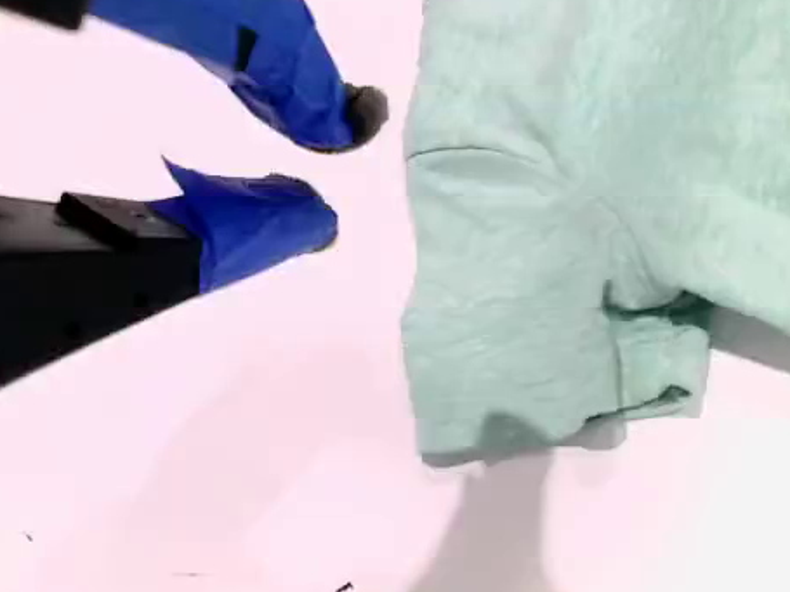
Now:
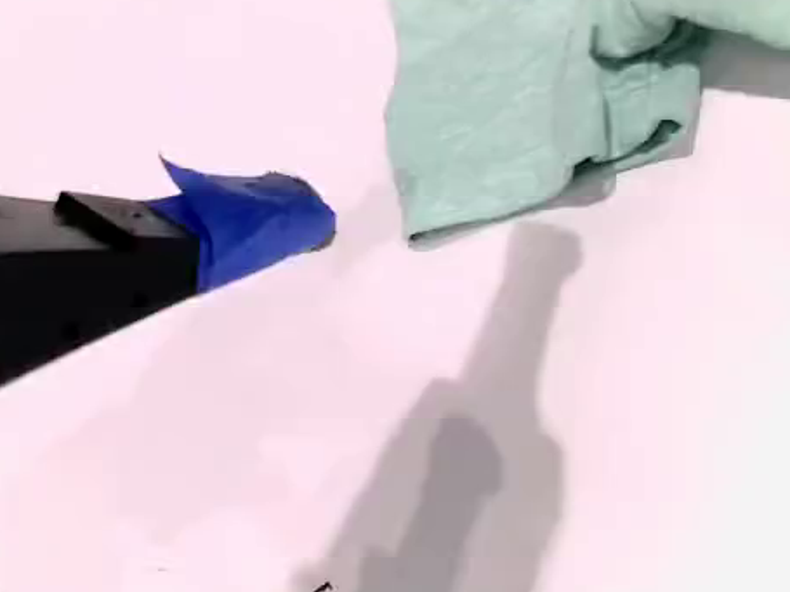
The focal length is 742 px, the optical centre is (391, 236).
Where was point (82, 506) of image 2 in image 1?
[116, 514]
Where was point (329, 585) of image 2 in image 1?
[350, 585]
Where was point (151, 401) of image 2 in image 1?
[187, 417]
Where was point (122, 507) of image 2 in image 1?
[155, 515]
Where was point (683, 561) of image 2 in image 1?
[668, 554]
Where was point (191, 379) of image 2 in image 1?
[226, 396]
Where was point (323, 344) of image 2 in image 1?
[350, 365]
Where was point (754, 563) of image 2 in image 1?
[729, 554]
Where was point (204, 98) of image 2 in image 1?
[246, 145]
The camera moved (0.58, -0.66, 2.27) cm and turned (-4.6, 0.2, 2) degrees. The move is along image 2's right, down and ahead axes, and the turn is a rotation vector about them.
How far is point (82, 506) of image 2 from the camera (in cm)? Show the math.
In image 1: (116, 514)
Lens distortion: too large to triangulate
Depth: about 21.1 cm
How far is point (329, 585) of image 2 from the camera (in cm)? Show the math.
In image 1: (350, 585)
Lens distortion: too large to triangulate
Depth: about 15.7 cm
